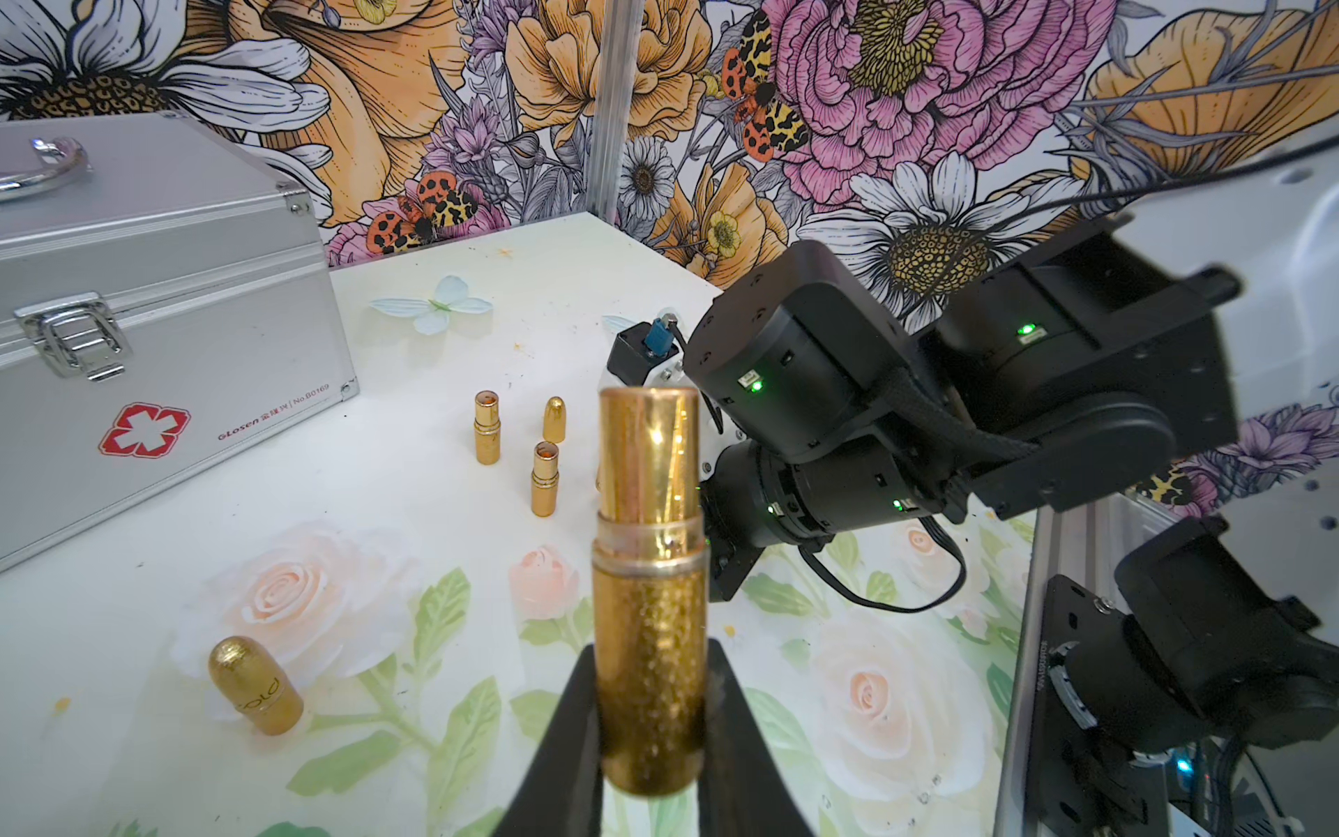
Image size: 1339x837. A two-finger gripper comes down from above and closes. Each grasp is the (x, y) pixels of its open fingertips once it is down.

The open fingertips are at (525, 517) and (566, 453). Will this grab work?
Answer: Yes

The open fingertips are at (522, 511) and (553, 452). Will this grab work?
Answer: Yes

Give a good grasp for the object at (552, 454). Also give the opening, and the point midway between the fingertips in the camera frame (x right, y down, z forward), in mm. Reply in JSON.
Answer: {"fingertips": [[517, 482], [572, 483]], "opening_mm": 39, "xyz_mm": [-80, 54, 343]}

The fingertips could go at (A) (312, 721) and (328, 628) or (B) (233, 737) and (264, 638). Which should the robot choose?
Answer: B

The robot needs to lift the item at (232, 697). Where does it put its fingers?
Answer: [[181, 690], [324, 672]]

